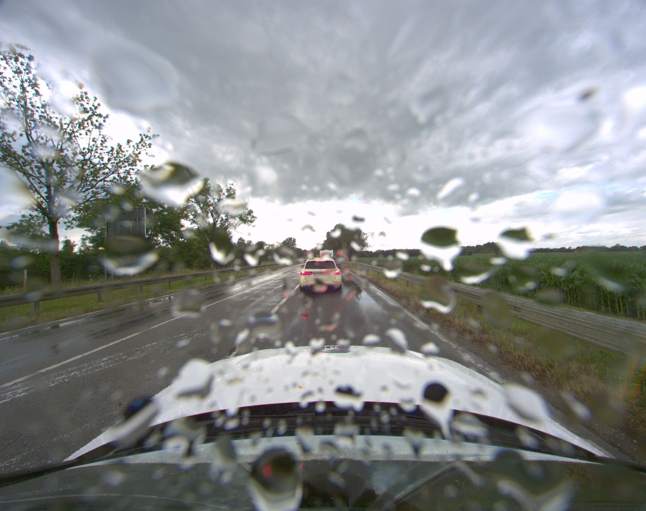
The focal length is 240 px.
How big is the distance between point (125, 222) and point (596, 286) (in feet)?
81.8

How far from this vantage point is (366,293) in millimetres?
9611

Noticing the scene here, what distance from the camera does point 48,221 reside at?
1250 centimetres

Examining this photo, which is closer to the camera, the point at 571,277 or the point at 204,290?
the point at 571,277

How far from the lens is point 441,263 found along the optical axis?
2299cm

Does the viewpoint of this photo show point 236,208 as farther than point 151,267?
No

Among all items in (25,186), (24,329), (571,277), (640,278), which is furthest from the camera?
(25,186)

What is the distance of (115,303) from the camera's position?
30.0 feet

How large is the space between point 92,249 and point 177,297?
2853cm

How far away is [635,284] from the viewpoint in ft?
26.8

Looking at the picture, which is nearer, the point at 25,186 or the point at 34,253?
the point at 25,186

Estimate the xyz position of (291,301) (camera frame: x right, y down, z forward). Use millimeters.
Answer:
(-1248, 1604, 8278)

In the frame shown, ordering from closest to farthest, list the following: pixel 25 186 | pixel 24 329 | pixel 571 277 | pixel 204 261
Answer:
pixel 24 329 → pixel 571 277 → pixel 25 186 → pixel 204 261

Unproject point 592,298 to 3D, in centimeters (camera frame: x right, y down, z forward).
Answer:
(1060, 176, 966)

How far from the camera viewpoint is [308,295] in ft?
31.6

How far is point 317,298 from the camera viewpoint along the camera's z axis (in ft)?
30.4

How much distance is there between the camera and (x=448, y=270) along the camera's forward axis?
21817 mm

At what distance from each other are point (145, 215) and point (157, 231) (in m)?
16.3

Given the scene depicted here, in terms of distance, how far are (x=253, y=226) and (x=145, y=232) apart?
1668 centimetres

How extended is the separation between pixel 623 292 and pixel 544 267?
4212mm

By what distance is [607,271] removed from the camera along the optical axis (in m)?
9.76

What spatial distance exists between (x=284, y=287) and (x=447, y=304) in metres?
7.76

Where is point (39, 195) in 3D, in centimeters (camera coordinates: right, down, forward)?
(-1759, -353, 1476)
